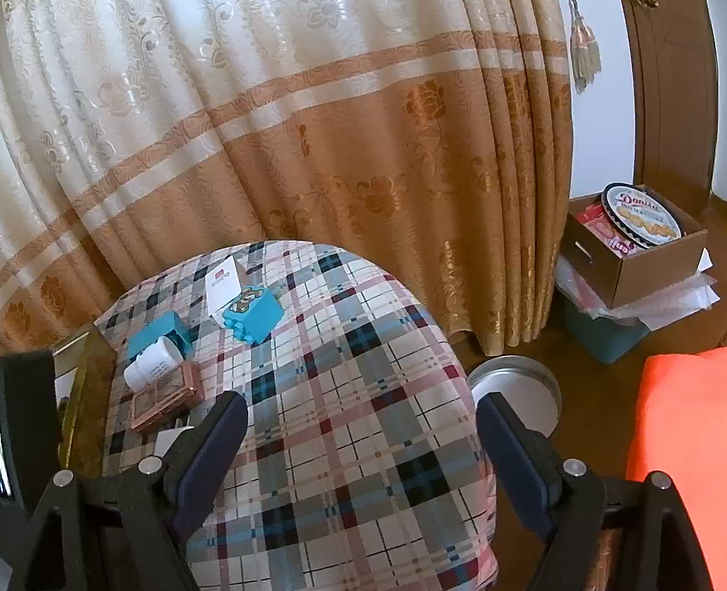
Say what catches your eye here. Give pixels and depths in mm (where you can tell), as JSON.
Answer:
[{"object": "plaid cloth", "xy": [357, 420], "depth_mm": 190}, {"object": "tassel tie-back", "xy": [584, 48]}]

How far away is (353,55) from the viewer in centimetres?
41.9

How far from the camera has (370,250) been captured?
26.08 inches

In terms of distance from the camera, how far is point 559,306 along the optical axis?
33.90 inches

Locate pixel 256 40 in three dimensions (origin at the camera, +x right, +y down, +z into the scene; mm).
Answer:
(-145, -351, 350)

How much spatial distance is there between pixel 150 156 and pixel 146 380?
0.333m

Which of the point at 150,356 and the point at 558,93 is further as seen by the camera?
the point at 558,93

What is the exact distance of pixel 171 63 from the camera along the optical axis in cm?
30.3

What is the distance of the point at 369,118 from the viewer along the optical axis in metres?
0.492

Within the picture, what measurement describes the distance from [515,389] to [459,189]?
0.512 metres

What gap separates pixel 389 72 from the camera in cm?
47.4

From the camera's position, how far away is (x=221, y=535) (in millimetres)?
152

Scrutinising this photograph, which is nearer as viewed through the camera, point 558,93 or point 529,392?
point 558,93

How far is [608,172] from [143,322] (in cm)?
119.2

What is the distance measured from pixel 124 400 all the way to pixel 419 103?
0.622 metres

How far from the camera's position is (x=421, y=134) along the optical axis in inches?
22.27

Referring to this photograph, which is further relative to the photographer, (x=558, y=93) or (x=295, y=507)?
(x=558, y=93)

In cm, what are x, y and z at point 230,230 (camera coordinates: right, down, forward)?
(-19.2, -9.5, 45.8)
